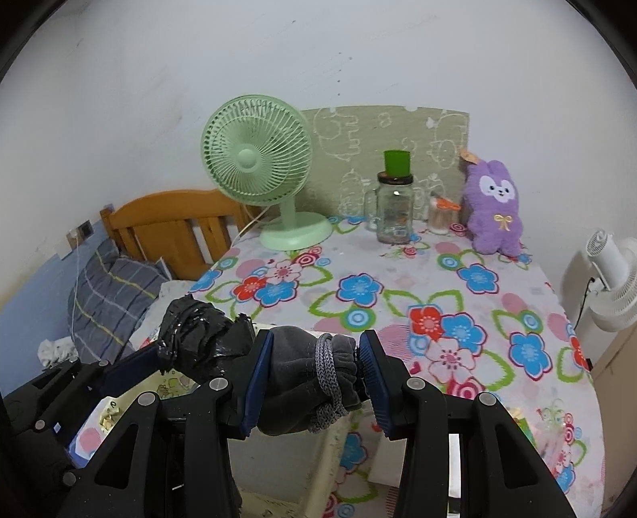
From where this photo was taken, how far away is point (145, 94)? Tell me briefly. That's 55.6 cm.
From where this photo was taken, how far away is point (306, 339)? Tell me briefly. That's 11.4 cm.
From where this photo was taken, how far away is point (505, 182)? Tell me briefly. That's 40.8 cm.
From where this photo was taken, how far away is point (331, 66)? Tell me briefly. That's 44.4 cm.
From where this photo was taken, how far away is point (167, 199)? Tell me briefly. That's 73.3 cm.
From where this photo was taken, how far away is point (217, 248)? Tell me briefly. That's 79.5 cm.
